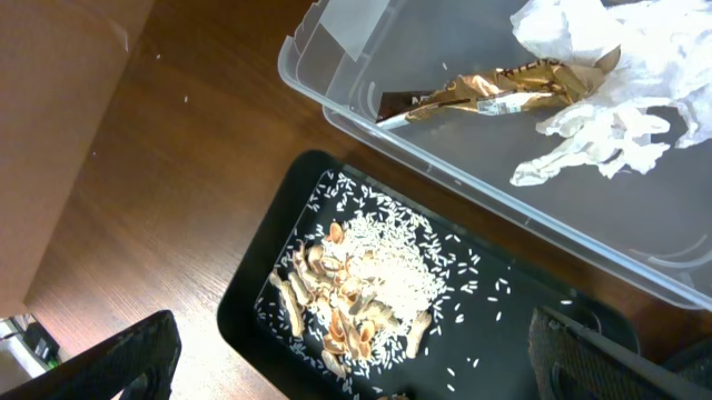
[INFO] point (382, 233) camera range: 31 cm.
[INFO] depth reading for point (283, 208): 32 cm.
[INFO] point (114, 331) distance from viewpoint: 43 cm.
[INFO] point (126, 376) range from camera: 7 cm.
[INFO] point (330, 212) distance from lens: 33 cm.
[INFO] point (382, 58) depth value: 32 cm.
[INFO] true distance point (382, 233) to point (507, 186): 11 cm.
